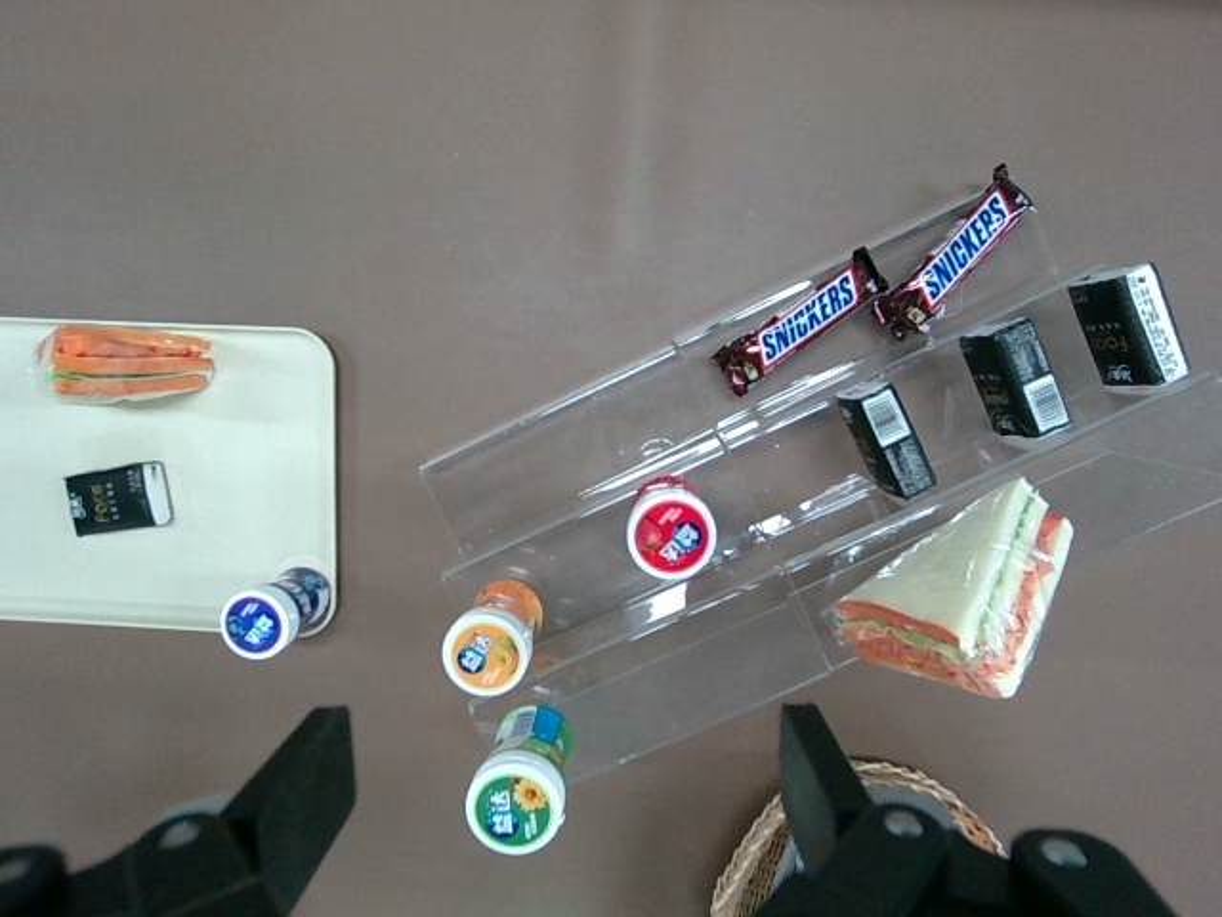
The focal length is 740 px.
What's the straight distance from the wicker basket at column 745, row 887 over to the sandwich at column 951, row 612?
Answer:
36.6 centimeters
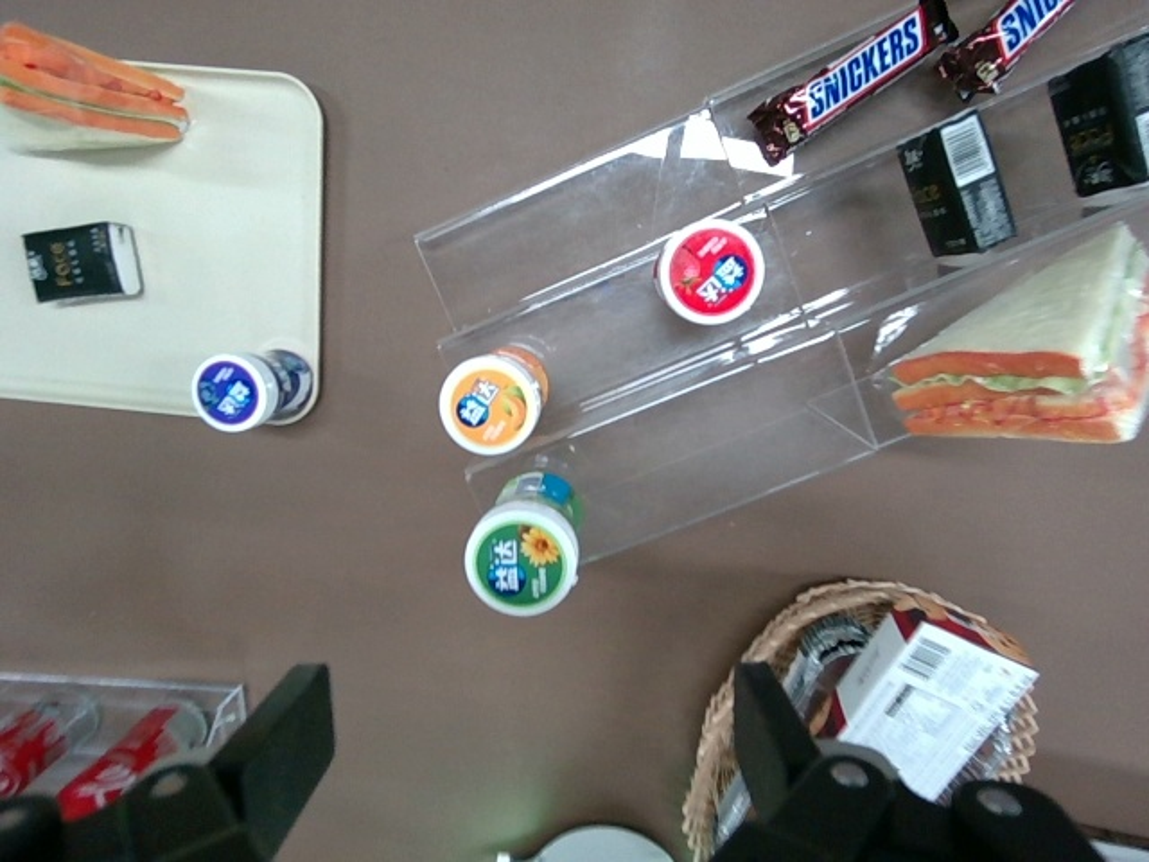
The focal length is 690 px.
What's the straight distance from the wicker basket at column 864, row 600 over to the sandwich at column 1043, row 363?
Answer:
26.4 centimeters
